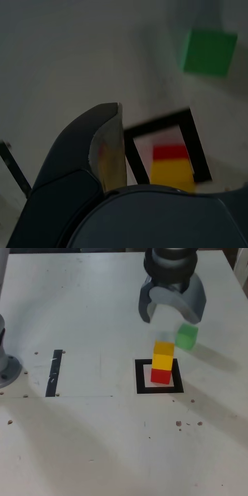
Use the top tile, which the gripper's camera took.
**Give an estimate of the distance between the green cube at (209,52) and the yellow cube at (173,172). Answer in a sentence.**
A straight line from the green cube at (209,52) to the yellow cube at (173,172) would be 12.1 centimeters long.

**Could you estimate how far the yellow cube at (173,172) is from the camera? Answer in a sentence.**
The yellow cube at (173,172) lies at roughly 21.1 centimeters from the camera.

**How far off is pixel (3,219) from pixel (90,50)? Answer in a sentence.**
Measured point to point, pixel (90,50) and pixel (3,219) are 33.7 centimeters apart.

**Pixel (1,71) from pixel (87,42), distance? Answer in a sentence.**
Going straight from pixel (1,71) to pixel (87,42) covers 12.8 centimeters.

**When you look at this picture and think about how far things are from the camera, which would you say is nearer, pixel (166,23) or the green cube at (209,52)? Answer in a sentence.**
Of pixel (166,23) and the green cube at (209,52), nearest the camera position is the green cube at (209,52).

**what is distance of pixel (3,219) to the camera
Answer in a sentence.**
Pixel (3,219) lies at roughly 35.7 centimeters from the camera.

**Is pixel (1,71) further away from the camera than pixel (240,44)?**
yep

